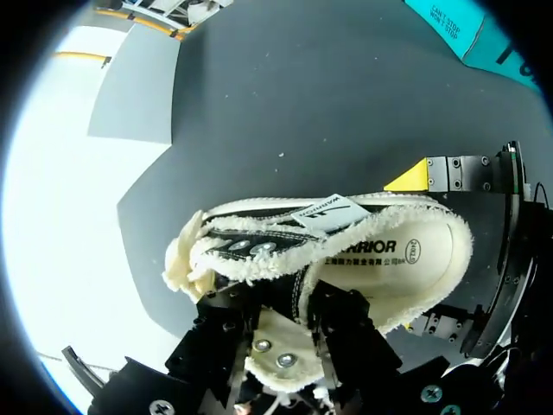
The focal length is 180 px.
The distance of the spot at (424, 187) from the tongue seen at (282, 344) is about 12.3cm.
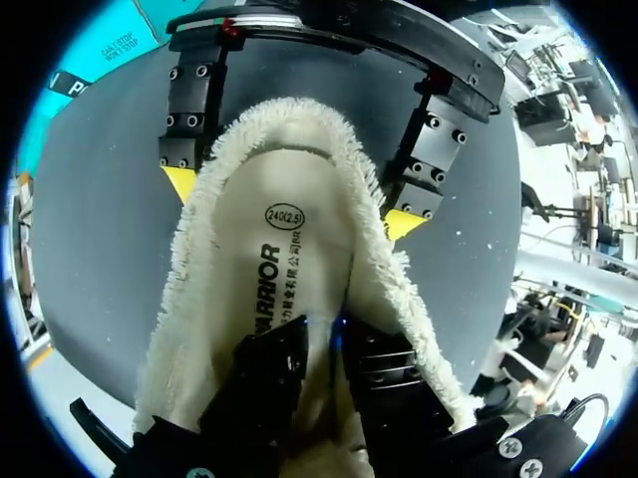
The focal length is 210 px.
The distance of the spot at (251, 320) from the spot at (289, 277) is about 2.9cm.
